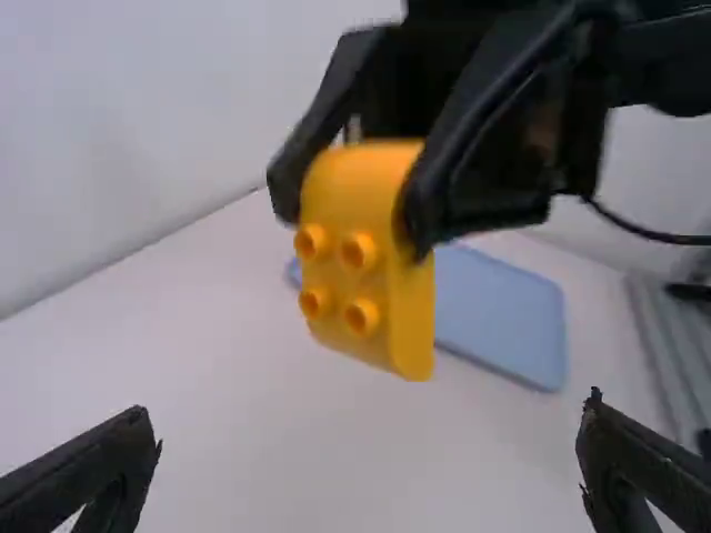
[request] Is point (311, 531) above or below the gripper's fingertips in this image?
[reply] below
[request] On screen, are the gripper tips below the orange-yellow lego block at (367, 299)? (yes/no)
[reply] yes
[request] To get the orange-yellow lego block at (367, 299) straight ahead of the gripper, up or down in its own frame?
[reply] up
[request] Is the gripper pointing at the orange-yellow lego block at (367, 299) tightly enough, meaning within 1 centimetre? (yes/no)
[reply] no
